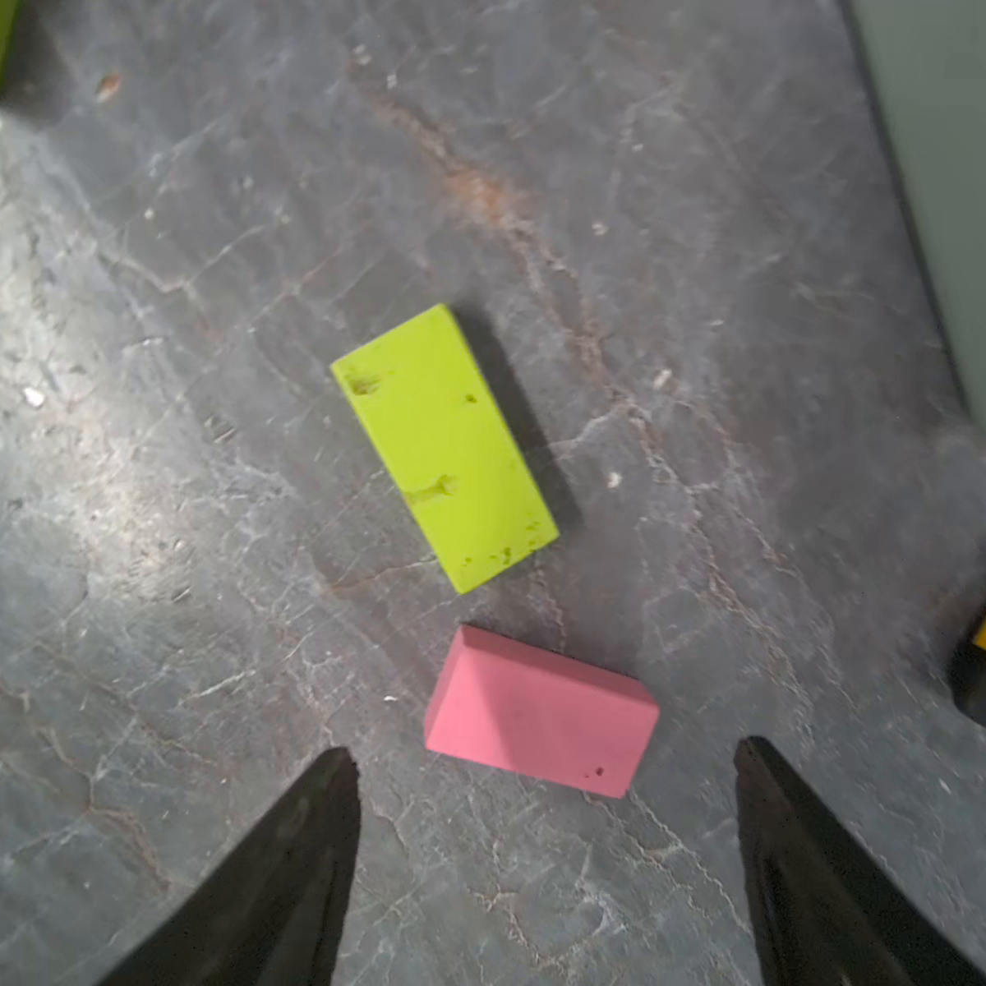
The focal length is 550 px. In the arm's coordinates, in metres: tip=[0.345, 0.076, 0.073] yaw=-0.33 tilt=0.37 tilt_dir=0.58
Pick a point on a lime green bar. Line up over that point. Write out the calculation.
Lime green bar: at (412, 381)
Going straight down, the gripper lands at: (497, 652)
Offset right in the image ≈ -0.019 m
Offset up in the image ≈ 0.064 m
Image right, in the arm's axes = (cos(yaw), sin(yaw)) = (cos(-0.33), sin(-0.33)) = (0.946, -0.324)
Image up, in the arm's axes = (-sin(yaw), cos(yaw)) = (0.324, 0.946)
Move = offset right × image right + offset up × image up = -0.019 × (0.946, -0.324) + 0.064 × (0.324, 0.946) = (0.003, 0.067) m
New position = tip + move = (0.345, 0.076) + (0.003, 0.067) = (0.348, 0.143) m
Length of the move = √(0.003² + 0.067²) = 0.067 m
Lined up before the move (within 0.02 m)? 0.067 ≥ 0.02, so no
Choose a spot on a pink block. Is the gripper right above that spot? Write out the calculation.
Pink block: at (532, 713)
Going straight down, the gripper lands at: (497, 652)
Offset right in the image ≈ 0.009 m
Offset up in the image ≈ -0.018 m
Image right, in the arm's axes = (cos(yaw), sin(yaw)) = (cos(-0.33), sin(-0.33)) = (0.946, -0.324)
Image up, in the arm's axes = (-sin(yaw), cos(yaw)) = (0.324, 0.946)
Move = offset right × image right + offset up × image up = 0.009 × (0.946, -0.324) + (-0.018) × (0.324, 0.946) = (0.003, -0.020) m
New position = tip + move = (0.345, 0.076) + (0.003, -0.020) = (0.348, 0.056) m
Length of the move = √(0.003² + (-0.020)²) = 0.02022 m
Lined up (within 0.02 m)? 0.02022 ≥ 0.02, so no
